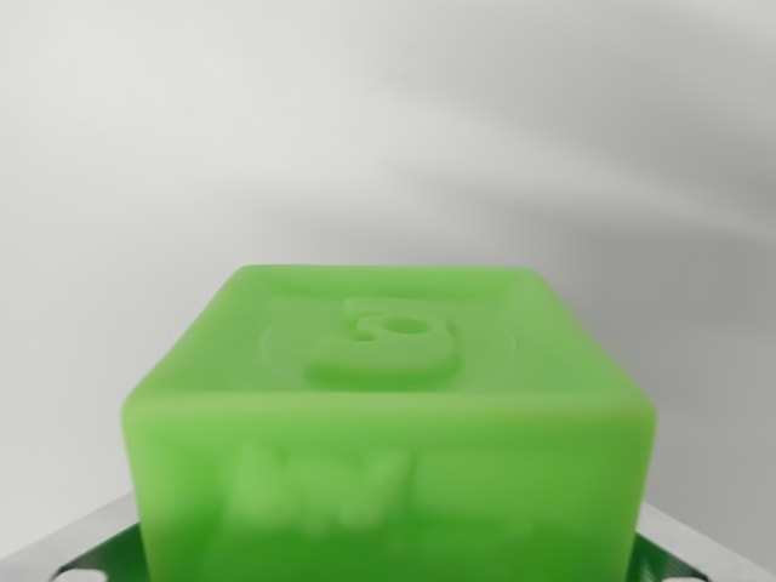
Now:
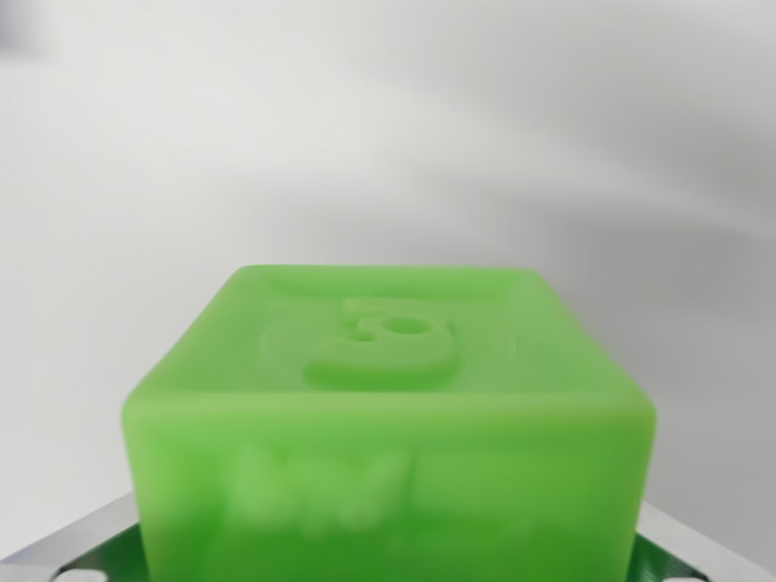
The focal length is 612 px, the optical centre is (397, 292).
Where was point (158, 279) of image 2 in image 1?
[20, 223]
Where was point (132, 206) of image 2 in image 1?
out of view
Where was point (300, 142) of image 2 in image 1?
[161, 69]
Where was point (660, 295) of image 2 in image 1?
[557, 235]
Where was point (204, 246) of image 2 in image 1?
[66, 186]
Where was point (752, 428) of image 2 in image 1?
[663, 379]
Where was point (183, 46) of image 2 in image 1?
out of view
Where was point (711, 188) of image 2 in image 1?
[605, 116]
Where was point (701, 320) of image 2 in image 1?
[602, 262]
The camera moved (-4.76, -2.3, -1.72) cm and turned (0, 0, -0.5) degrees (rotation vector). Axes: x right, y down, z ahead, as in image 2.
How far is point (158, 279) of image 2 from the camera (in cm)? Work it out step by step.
In image 1: (20, 223)
Lens distortion: small
Without the rotation = (20, 223) rotated by (0, 0, 0.5) degrees = (21, 220)
Parallax in x = 21 - 158 = -137 px
Pixels from centre = 21 - 397 = -376 px
Depth = (focal length · move right - pixels from centre · move ahead) / parallax = (612 · (-4.76) - (-376) · (-1.72)) / (-137) = (-2913.12 - 646.72) / (-137) = -3559.84 / (-137) = 26.0 cm
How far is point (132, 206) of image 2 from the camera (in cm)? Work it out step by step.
In image 1: out of view, so can't triangulate
Depth ≈ 25.4 cm
